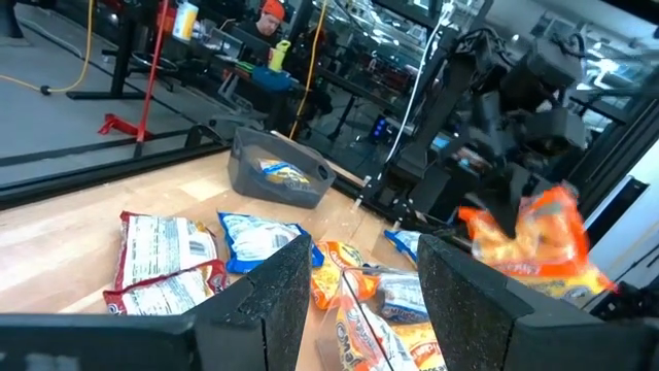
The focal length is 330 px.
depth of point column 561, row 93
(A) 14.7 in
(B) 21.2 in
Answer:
A
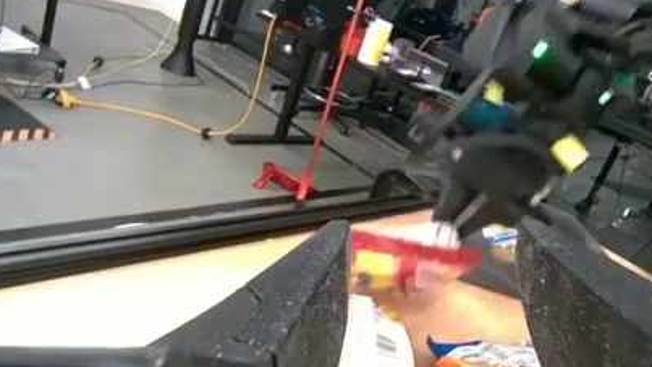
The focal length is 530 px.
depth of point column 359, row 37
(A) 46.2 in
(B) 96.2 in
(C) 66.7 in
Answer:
B
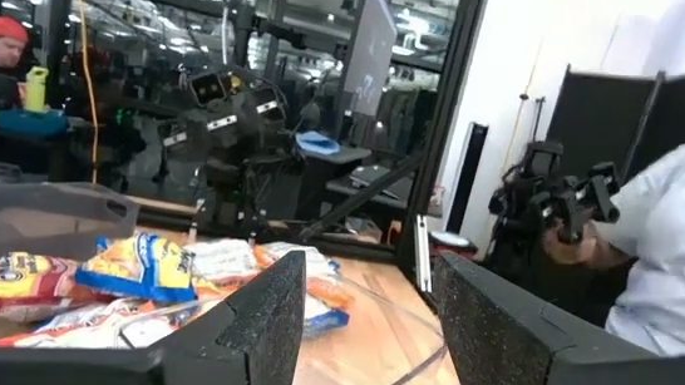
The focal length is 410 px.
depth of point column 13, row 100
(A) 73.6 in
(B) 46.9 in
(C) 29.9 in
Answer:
A
